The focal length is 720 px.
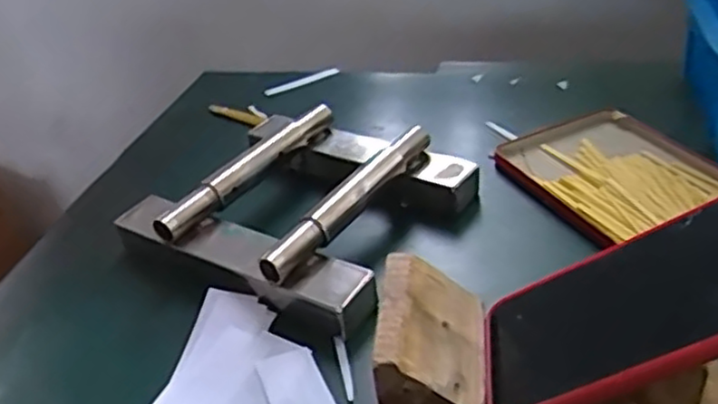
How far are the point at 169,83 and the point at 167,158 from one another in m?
0.734

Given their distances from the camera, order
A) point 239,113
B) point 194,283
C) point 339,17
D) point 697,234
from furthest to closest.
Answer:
point 339,17 > point 239,113 > point 194,283 > point 697,234

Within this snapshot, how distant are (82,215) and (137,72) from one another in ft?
2.671

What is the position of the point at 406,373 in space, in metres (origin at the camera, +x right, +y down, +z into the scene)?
(0.021, 0.076, 0.319)

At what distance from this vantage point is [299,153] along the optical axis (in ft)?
1.853

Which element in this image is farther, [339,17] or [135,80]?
[135,80]

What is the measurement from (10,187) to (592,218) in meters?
1.319

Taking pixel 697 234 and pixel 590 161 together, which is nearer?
pixel 697 234

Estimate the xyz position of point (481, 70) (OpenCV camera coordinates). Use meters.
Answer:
(0.121, -0.130, 0.706)

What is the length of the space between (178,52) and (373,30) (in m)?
0.364

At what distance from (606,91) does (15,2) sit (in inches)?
48.20

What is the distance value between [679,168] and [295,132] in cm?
28.3

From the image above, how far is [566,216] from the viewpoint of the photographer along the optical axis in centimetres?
49.3

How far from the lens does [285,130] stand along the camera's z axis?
0.547 m

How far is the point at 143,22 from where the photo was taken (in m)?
1.322

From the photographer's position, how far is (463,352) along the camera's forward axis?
0.348 metres

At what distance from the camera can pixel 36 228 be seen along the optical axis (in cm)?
146.1

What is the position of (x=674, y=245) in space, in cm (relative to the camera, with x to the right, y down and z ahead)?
(14.9, 2.0, 33.8)

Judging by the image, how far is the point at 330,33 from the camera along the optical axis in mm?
1277

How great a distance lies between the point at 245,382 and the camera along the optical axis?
395 millimetres

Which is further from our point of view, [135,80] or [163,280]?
[135,80]

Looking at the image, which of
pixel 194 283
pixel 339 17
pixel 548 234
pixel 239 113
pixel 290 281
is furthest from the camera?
pixel 339 17

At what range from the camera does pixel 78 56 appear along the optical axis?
4.631 feet
